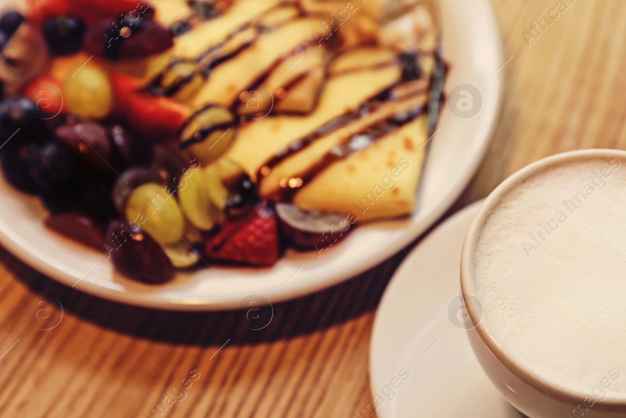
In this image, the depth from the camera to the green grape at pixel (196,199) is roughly 11.9 inches.
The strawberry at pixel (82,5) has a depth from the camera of 13.6 inches.
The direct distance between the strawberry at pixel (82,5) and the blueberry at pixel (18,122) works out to 2.4 inches.
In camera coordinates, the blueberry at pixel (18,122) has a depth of 12.3 inches.
